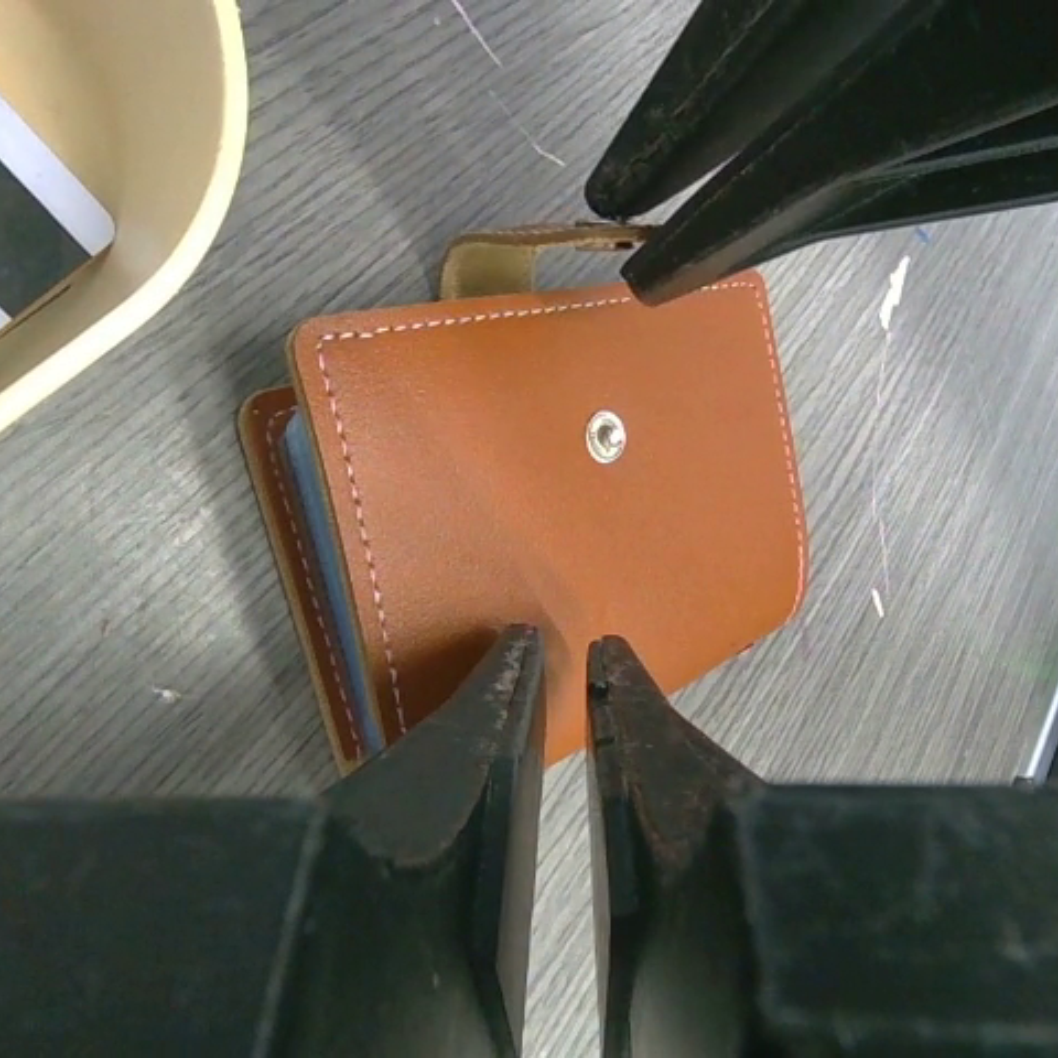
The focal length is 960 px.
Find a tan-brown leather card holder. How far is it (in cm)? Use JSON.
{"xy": [545, 428], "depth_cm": 15.2}
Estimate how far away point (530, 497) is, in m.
0.150
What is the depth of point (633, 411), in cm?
16.5
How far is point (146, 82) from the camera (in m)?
0.110
